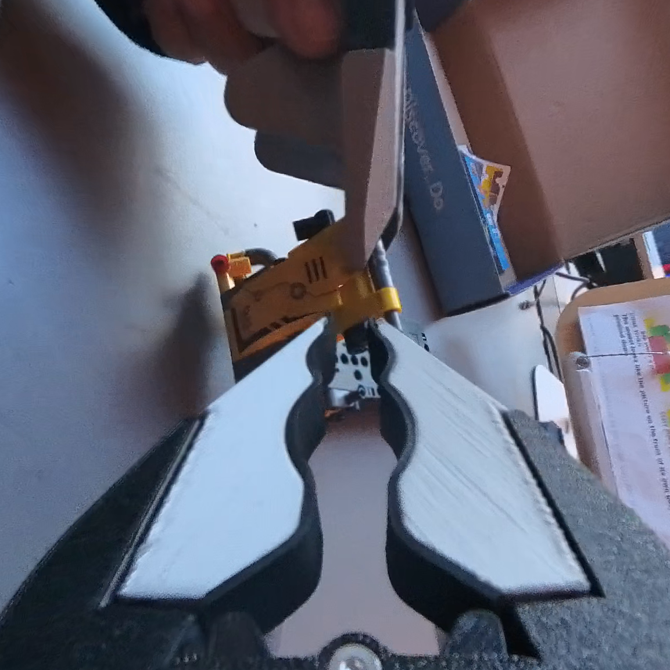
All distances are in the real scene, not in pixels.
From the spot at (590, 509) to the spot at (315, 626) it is 7.1 in.
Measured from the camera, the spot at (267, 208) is 10.6 in away.
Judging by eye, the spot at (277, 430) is 3.6 in from the camera.
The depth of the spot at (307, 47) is 6.1 in.
